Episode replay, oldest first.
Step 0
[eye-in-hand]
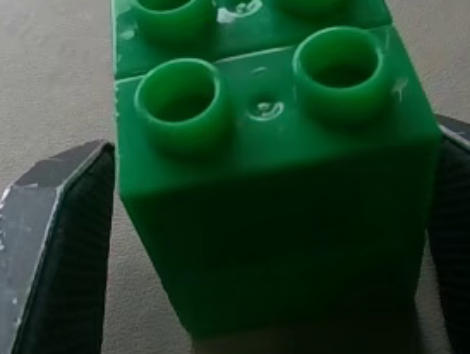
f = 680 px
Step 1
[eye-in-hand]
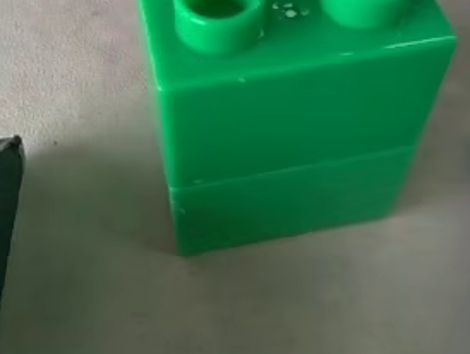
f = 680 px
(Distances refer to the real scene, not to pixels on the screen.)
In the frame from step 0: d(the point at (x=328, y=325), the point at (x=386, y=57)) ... 4.2 centimetres
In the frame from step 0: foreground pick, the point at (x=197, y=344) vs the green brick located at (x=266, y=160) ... The green brick located at (x=266, y=160)
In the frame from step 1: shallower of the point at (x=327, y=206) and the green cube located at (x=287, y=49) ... The green cube located at (x=287, y=49)
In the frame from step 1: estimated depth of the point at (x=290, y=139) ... 7.9 centimetres
